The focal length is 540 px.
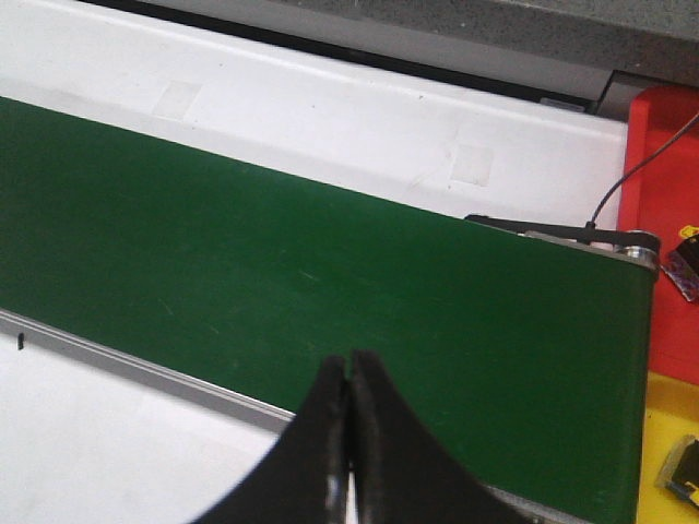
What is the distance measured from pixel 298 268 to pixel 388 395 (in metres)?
0.237

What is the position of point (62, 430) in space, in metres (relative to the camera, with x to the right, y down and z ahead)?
(-0.180, 0.116, 0.346)

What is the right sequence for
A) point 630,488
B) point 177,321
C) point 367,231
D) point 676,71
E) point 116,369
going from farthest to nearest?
1. point 676,71
2. point 116,369
3. point 367,231
4. point 177,321
5. point 630,488

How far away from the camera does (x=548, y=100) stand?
0.489m

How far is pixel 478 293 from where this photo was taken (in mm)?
313

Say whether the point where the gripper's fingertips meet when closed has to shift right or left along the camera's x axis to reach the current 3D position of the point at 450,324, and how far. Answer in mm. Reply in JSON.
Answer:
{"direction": "right", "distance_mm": 56}

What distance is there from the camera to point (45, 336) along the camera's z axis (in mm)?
320

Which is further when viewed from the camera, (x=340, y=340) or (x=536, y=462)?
(x=340, y=340)

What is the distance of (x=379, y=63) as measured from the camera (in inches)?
20.59

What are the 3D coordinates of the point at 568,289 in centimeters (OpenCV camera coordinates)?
(12.8, 2.3, 31.2)

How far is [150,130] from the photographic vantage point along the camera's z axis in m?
0.483

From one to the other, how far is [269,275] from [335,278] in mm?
40

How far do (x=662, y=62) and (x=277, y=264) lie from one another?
32.9 centimetres

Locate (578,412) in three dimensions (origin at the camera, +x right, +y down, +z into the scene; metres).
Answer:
(0.119, 0.083, 0.277)

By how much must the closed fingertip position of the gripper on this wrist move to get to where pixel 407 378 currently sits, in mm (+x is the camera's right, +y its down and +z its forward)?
(30, 37, 172)

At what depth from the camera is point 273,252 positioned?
33.2 cm

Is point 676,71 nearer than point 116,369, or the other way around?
point 116,369

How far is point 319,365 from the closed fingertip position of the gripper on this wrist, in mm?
181

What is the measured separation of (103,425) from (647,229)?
1.341 ft

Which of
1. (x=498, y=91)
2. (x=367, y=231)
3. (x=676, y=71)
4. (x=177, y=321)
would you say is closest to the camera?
(x=177, y=321)

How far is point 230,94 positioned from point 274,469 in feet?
1.565

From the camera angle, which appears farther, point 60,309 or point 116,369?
point 116,369

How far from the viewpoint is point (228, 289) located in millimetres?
319

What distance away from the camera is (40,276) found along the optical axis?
0.327 m

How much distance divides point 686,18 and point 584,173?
0.426 feet

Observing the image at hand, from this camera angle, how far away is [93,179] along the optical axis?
0.365 m

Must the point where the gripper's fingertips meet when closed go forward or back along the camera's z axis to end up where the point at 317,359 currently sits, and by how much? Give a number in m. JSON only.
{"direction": "forward", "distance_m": 0.179}
